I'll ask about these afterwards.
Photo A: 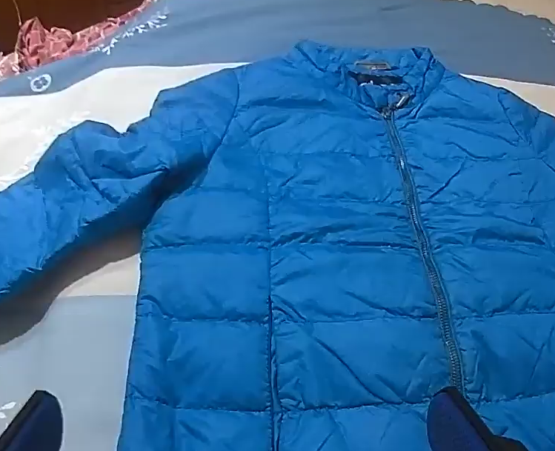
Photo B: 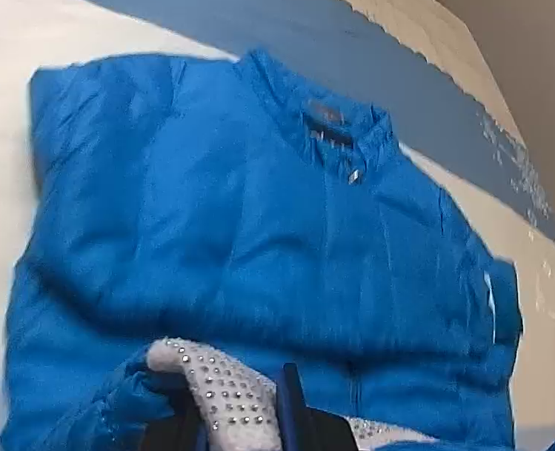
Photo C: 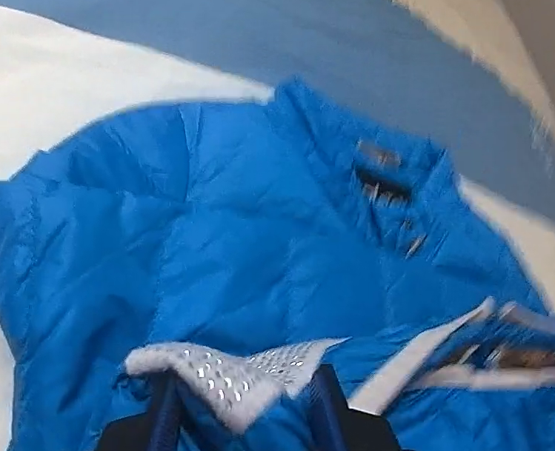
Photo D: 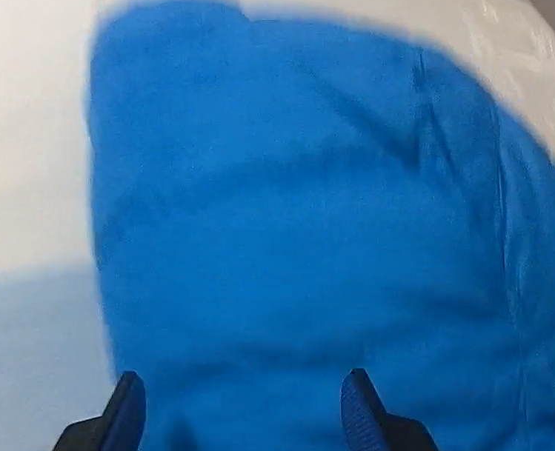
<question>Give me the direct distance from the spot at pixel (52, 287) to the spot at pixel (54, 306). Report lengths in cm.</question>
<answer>1.0 centimeters</answer>
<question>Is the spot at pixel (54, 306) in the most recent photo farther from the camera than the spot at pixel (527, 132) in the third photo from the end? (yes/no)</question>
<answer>no</answer>
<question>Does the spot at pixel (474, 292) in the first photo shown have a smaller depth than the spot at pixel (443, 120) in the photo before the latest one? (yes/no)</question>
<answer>yes</answer>
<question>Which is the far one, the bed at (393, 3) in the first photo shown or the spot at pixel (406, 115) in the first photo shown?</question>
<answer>the bed at (393, 3) in the first photo shown</answer>
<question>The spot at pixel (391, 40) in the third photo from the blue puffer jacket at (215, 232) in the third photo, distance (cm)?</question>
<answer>40.2 centimeters</answer>
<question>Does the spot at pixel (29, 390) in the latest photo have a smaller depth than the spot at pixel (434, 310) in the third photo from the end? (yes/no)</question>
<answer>yes</answer>
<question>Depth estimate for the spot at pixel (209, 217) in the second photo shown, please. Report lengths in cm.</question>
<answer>27.7 centimeters</answer>
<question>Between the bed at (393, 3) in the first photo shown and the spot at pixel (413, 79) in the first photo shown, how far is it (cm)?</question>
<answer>29.0 centimeters</answer>
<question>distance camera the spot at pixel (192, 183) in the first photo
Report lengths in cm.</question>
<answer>39.8 centimeters</answer>
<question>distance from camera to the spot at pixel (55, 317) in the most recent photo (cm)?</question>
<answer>20.5 centimeters</answer>
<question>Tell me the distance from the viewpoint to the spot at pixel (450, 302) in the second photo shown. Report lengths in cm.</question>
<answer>38.8 centimeters</answer>
